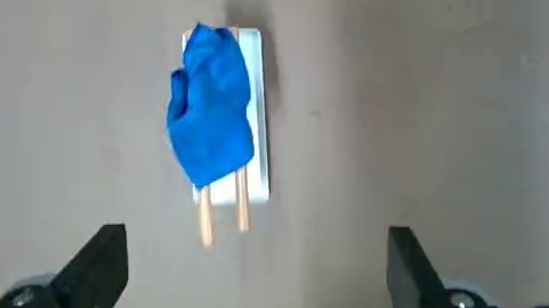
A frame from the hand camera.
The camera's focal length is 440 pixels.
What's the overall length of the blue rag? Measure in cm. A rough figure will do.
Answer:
16 cm
